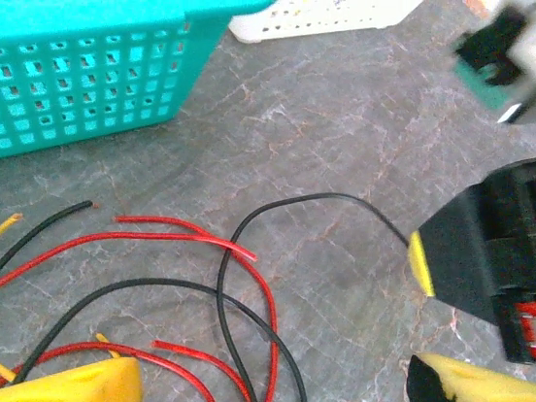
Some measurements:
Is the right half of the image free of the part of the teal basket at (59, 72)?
Yes.
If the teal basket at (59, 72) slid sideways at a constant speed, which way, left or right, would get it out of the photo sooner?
Left.
